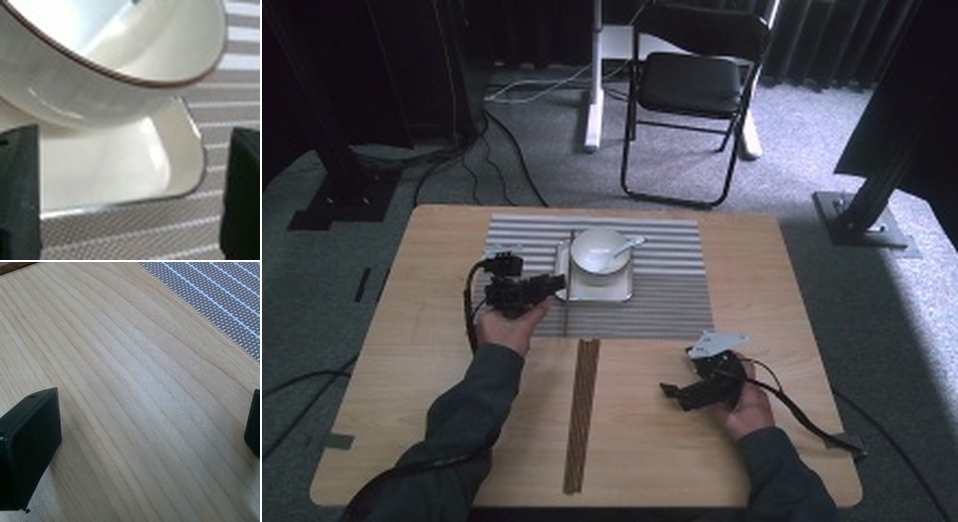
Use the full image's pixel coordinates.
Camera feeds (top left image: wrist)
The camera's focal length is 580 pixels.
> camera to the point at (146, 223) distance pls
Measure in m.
approx. 0.252 m
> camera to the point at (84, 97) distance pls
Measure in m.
approx. 0.197 m
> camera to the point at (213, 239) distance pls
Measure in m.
approx. 0.270 m
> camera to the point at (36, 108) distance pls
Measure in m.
approx. 0.211 m
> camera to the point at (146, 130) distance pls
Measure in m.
approx. 0.279 m
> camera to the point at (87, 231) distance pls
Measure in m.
approx. 0.233 m
